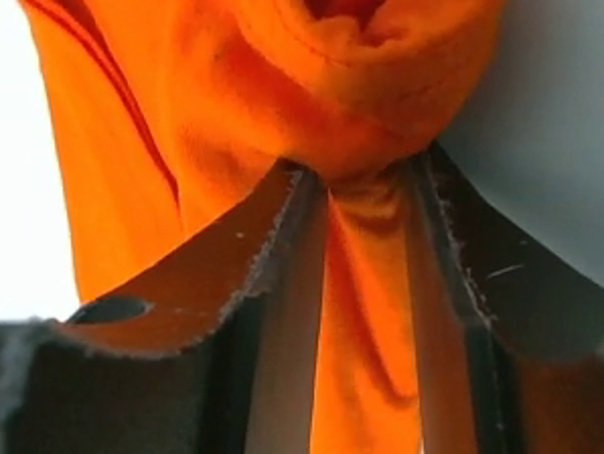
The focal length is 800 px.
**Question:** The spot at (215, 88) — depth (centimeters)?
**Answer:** Approx. 15.3 cm

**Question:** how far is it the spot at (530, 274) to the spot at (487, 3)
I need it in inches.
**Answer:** Approx. 2.1 in

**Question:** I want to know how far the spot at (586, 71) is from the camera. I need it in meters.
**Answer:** Approx. 0.129 m

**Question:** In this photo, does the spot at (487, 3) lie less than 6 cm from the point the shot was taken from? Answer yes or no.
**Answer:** No

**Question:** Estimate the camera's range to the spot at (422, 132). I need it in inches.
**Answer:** Approx. 5.4 in

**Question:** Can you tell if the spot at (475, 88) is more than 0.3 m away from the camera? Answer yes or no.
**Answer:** No

